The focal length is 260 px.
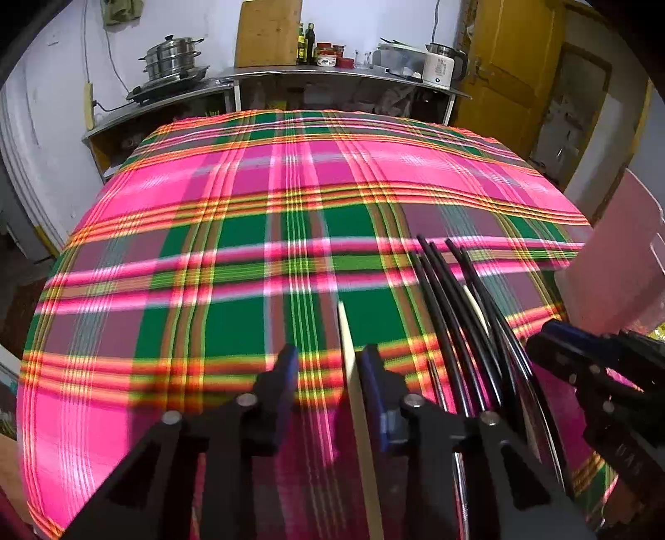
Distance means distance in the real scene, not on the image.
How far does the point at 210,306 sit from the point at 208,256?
40 mm

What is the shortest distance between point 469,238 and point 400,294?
0.305 ft

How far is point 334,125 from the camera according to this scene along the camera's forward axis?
32.3cm

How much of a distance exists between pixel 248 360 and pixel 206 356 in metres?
0.02

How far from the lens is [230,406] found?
0.234 feet

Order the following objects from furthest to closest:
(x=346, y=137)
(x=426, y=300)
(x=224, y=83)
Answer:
1. (x=224, y=83)
2. (x=346, y=137)
3. (x=426, y=300)

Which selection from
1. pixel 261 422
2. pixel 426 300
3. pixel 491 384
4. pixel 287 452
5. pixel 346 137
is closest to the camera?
pixel 261 422

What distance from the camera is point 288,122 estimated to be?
1.056 ft

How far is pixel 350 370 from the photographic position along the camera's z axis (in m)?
0.12

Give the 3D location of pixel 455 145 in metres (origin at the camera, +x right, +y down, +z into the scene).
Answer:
(0.212, -0.234, 0.342)

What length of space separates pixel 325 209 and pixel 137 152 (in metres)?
0.35

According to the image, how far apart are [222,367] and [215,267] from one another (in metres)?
0.07

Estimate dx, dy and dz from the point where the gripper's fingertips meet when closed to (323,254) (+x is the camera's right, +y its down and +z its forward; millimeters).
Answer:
(-3, -55, 34)

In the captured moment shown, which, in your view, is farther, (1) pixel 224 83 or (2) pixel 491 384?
(1) pixel 224 83

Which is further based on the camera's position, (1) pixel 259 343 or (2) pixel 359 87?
(2) pixel 359 87

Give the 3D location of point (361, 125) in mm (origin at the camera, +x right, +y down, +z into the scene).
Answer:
(49, -241, 329)

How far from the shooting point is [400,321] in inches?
5.57

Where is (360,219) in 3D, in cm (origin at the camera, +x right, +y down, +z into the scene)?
(2.4, -4.9, 18.5)

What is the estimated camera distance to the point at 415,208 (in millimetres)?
199

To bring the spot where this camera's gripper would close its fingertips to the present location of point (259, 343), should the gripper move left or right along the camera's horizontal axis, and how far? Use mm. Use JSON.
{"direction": "left", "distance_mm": 36}

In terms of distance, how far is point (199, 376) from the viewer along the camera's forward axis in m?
0.11

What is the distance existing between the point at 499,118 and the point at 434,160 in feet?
4.92

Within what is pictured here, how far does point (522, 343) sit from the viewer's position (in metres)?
0.13

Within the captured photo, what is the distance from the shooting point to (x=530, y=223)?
223 millimetres

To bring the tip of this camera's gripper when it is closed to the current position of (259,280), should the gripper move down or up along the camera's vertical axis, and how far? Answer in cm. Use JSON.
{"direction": "up", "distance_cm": 3.8}

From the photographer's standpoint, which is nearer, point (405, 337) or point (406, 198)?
point (405, 337)

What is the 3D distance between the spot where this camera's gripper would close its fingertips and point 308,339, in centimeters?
1.2
